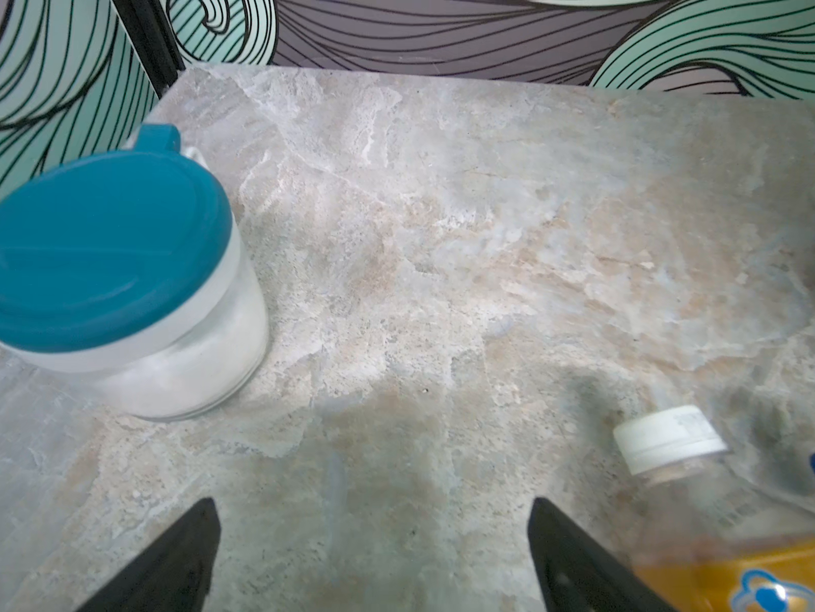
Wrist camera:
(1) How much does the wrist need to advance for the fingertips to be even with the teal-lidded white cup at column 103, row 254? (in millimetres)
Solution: The remaining forward travel before the fingers are even with the teal-lidded white cup at column 103, row 254 is 49 millimetres.
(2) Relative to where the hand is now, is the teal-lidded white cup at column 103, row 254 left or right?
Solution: Measured against the claw, the teal-lidded white cup at column 103, row 254 lies left.
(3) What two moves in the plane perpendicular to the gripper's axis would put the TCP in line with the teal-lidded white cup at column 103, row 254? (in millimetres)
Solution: In the gripper's own frame, pointing the fingers straight at the teal-lidded white cup at column 103, row 254 calls for a shift of 87 millimetres left and 54 millimetres up.
